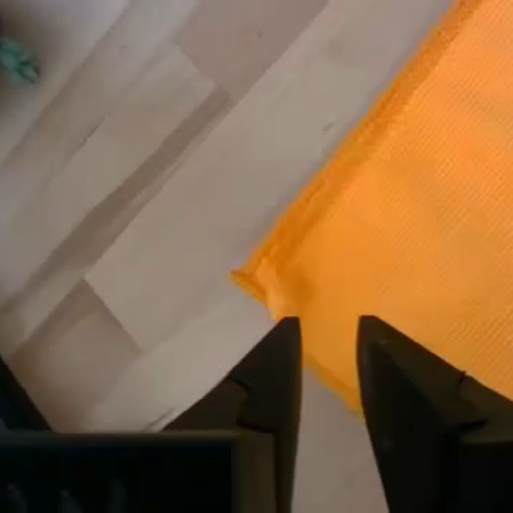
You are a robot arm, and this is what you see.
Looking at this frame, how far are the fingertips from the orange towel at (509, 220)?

~4 in

